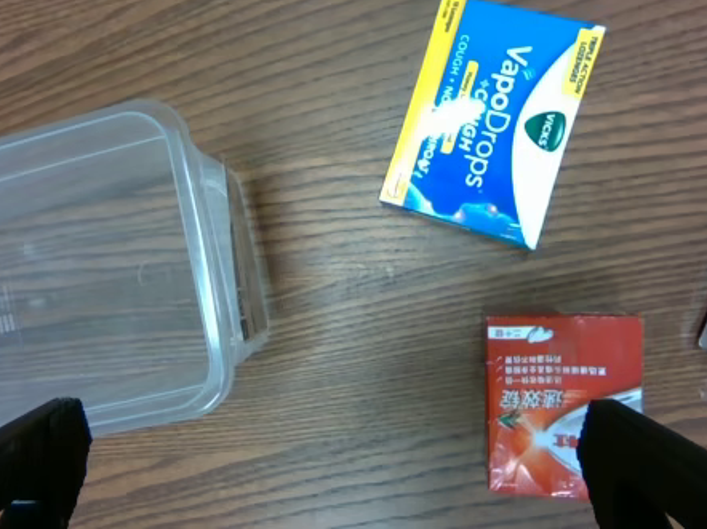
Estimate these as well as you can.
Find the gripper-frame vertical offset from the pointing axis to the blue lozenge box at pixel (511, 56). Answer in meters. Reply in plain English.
The up/down offset of the blue lozenge box at pixel (511, 56) from the tool axis, in the gripper's frame, is 0.047 m up.
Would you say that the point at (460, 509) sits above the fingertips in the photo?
No.
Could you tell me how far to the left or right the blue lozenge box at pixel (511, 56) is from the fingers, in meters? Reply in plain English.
Seen from the wrist camera, the blue lozenge box at pixel (511, 56) is offset from the fingertips by 0.090 m right.
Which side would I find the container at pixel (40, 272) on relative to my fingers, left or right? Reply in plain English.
The lateral correction needed for the container at pixel (40, 272) is to the left.
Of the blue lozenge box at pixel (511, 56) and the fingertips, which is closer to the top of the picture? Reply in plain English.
The blue lozenge box at pixel (511, 56) is closer to the top edge than the fingertips.
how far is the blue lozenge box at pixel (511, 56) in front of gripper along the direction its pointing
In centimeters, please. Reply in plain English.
Depth-wise, along the approach, the blue lozenge box at pixel (511, 56) lies in front of the fingers by 19.9 cm.
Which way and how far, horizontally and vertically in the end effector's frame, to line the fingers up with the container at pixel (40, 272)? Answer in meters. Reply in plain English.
The alignment correction needed for the container at pixel (40, 272) in the end effector's frame is 0.187 m left and 0.088 m down.
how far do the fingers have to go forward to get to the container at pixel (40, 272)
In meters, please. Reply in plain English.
The forward offset of the container at pixel (40, 272) from the gripper's fingertips along the gripper's axis is 0.222 m.
